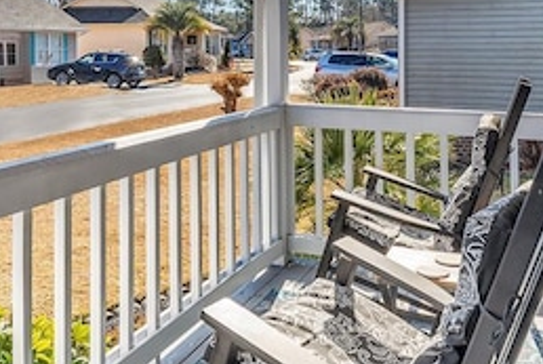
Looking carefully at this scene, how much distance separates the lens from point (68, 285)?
2.44 meters

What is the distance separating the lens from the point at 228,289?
12.3 feet

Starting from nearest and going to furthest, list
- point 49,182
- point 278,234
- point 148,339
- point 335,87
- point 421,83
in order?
point 49,182
point 148,339
point 278,234
point 335,87
point 421,83

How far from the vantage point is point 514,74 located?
997 cm

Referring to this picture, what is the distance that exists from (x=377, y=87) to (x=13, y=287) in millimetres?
5312

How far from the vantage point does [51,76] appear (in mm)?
2594

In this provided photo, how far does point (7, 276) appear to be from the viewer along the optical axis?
3386 millimetres

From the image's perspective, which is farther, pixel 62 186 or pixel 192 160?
pixel 192 160

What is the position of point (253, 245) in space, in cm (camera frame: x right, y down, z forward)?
(-10, 36, 427)

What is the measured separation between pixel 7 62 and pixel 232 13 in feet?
7.02

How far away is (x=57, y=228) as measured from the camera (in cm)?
240

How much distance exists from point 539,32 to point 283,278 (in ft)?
23.2

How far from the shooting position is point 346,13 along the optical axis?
284 inches

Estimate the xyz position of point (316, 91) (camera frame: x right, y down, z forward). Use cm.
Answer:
(33, -67, 542)

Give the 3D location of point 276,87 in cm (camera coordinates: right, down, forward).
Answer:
(3, -58, 446)

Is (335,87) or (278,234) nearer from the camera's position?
(278,234)

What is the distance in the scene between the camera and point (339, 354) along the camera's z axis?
1.98m

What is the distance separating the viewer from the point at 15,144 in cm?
235

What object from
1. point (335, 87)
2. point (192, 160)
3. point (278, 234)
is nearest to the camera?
point (192, 160)

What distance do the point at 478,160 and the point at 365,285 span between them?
1156mm

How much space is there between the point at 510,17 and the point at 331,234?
776 cm

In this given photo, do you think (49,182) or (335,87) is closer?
(49,182)

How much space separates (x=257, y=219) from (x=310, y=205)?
138 centimetres
